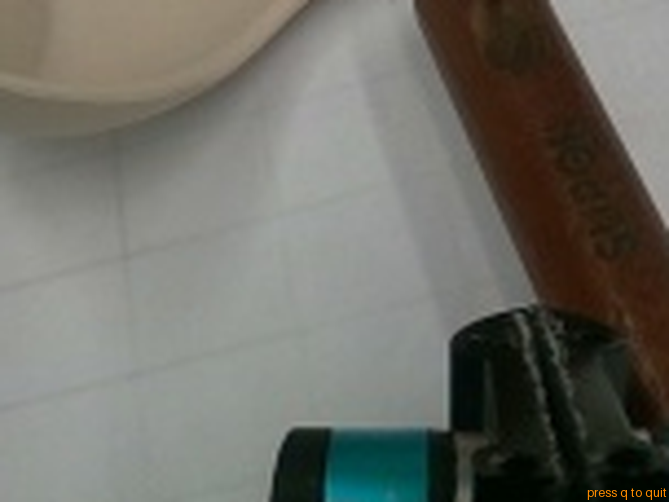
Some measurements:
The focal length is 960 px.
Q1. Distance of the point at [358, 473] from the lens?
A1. 0.082 m

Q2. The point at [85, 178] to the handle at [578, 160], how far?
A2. 0.078 m

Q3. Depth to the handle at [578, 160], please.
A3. 0.119 m

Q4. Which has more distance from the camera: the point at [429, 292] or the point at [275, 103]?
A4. The point at [275, 103]

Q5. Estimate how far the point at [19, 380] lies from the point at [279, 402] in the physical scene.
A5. 0.039 m

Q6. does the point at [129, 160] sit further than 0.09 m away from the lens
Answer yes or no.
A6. Yes

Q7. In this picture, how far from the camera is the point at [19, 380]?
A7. 0.141 m

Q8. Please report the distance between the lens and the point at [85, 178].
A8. 0.156 m

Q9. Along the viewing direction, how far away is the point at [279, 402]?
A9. 0.130 m

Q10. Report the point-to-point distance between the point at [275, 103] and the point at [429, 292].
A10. 0.042 m

